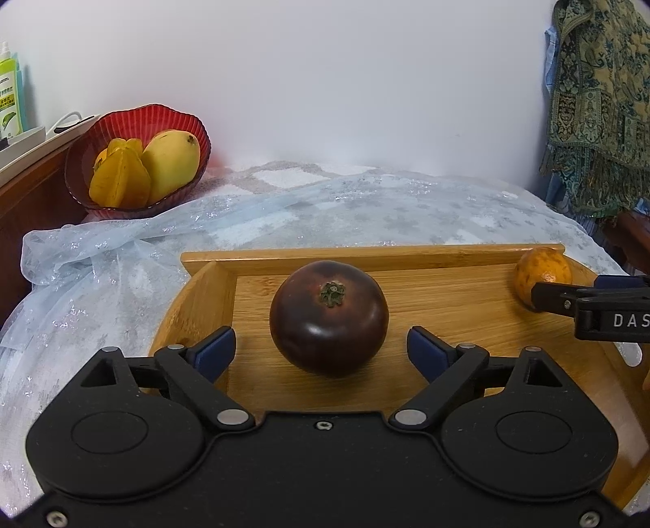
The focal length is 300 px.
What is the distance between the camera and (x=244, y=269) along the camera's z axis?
0.22 metres

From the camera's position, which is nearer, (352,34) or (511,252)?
(511,252)

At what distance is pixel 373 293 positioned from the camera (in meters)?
0.16

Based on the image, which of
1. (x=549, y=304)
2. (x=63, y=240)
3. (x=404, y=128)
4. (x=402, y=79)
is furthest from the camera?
(x=404, y=128)

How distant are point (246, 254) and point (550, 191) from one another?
0.71 m

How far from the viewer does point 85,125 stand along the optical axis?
0.34m

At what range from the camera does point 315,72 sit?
442 mm

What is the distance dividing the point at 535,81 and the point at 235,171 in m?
0.66

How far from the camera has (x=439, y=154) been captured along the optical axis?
0.56 metres

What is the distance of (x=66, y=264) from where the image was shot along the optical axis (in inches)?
8.58

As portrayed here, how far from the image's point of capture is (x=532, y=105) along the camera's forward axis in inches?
19.51

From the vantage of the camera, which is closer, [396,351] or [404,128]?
[396,351]

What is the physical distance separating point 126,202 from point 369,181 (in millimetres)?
327

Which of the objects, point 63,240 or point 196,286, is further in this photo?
point 63,240

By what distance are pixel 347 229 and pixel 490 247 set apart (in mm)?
145

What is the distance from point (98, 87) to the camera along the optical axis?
0.38 meters

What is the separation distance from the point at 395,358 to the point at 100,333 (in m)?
0.21

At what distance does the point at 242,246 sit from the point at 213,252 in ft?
0.18

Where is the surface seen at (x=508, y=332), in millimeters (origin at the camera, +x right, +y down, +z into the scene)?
(137, 58, 189)

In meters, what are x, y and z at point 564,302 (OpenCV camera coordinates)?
(0.144, 0.028, 0.136)

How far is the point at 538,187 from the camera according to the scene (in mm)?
618

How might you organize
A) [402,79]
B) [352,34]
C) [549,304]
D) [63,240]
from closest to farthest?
[549,304] → [63,240] → [352,34] → [402,79]

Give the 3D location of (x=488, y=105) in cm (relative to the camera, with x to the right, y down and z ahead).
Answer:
(33.8, -30.6, 49.8)
